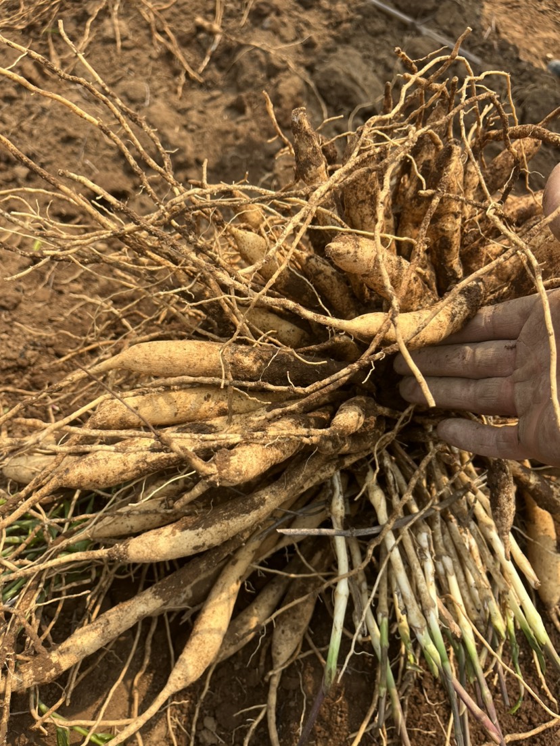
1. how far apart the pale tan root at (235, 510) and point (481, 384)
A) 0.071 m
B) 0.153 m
B) 0.153 m
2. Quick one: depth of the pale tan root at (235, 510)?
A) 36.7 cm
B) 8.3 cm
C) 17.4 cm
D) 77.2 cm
A) 36.7 cm
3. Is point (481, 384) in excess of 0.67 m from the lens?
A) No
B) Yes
A) No
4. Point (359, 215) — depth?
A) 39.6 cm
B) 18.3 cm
A) 39.6 cm
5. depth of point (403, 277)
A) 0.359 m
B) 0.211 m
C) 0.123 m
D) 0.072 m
A) 0.359 m
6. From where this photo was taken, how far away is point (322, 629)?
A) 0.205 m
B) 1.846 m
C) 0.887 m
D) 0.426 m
D) 0.426 m
